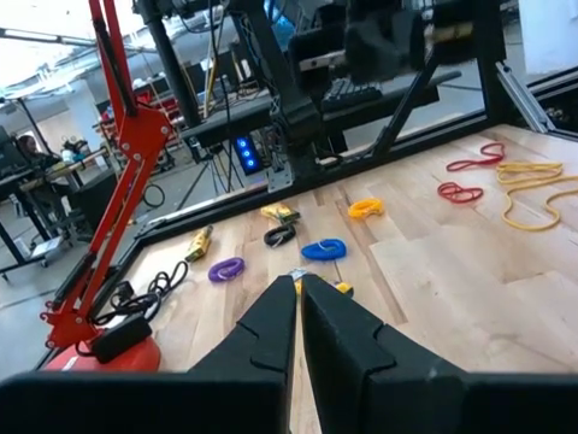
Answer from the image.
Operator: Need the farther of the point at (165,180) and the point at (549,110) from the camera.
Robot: point at (165,180)
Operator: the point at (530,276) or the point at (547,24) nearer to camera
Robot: point at (530,276)
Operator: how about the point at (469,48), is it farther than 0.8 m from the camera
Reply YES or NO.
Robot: NO
